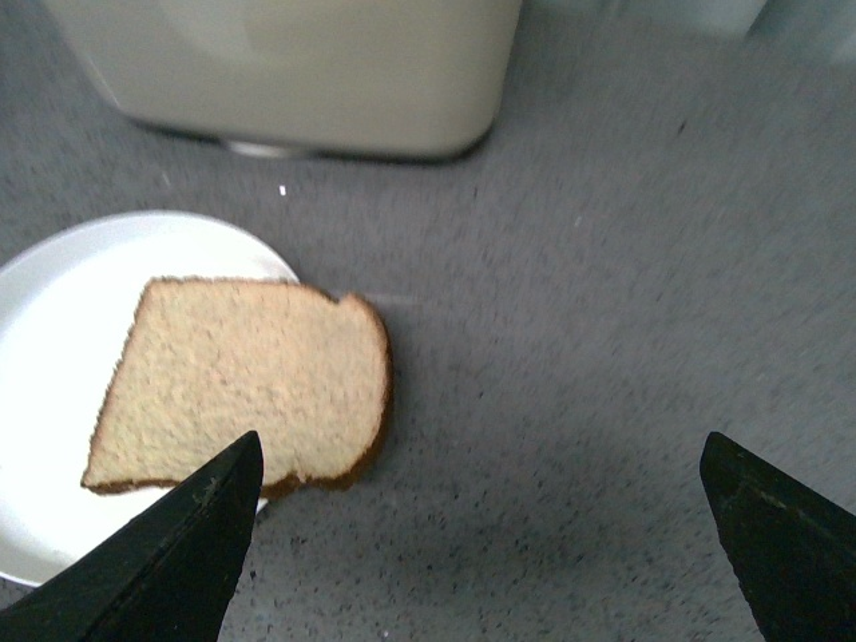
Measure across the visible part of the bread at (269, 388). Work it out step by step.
Physical size ~ 13.3 cm
Opposite edges: (109, 384), (390, 391)
Size in pixels = sqrt((390 - 109)**2 + (391 - 384)**2) = 281 px
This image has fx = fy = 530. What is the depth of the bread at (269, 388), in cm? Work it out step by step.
Distance = focal length * physical size / size in pixels = 530 * 13.3 / 281 = 25.1 cm
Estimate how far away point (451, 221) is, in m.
0.318
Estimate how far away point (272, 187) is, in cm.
32.2
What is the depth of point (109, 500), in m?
0.240
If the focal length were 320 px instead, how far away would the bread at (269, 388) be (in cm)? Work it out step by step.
Distance = focal length * physical size / size in pixels = 320 * 13.3 / 281 = 15.1 cm
